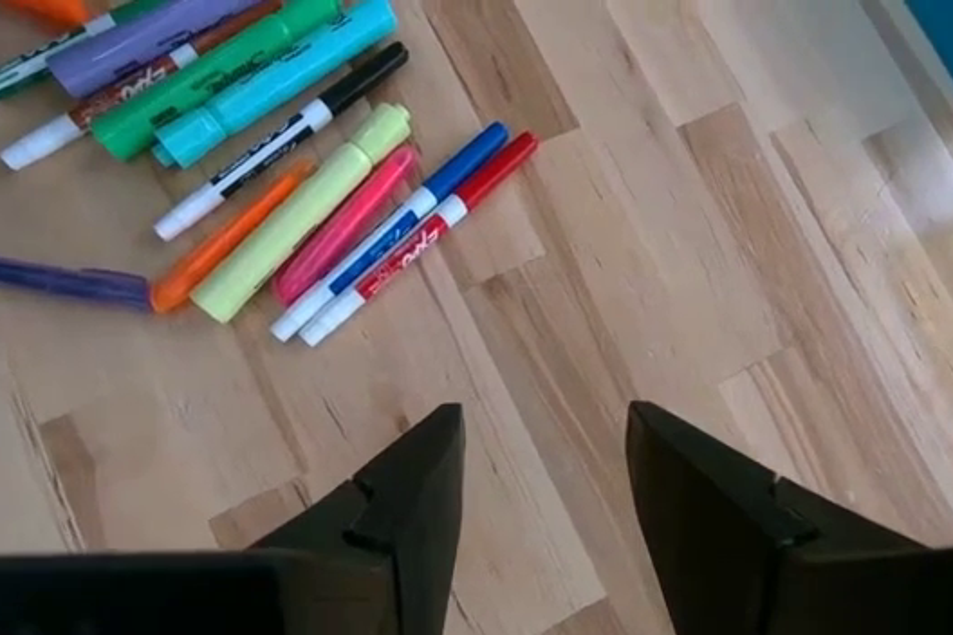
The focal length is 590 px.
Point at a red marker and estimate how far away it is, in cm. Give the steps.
Pixel: (515, 154)
Edge pixels: (306, 342), (534, 137)
Size in the image = √((534 - 306)² + (342 - 137)²) = 307 px
Actual size ≈ 13.9 cm
Distance = focal length · actual size / size in the image = 590 · 13.9 / 307 = 26.7 cm
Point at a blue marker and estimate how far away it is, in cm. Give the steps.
Pixel: (439, 186)
Edge pixels: (278, 337), (504, 126)
Size in the image = √((504 - 278)² + (337 - 126)²) = 309 px
Actual size ≈ 13.8 cm
Distance = focal length · actual size / size in the image = 590 · 13.8 / 309 = 26.3 cm
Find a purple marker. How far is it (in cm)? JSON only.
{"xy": [94, 64], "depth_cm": 25.1}
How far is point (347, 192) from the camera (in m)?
0.26
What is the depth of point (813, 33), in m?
0.31
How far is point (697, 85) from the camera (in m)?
0.30
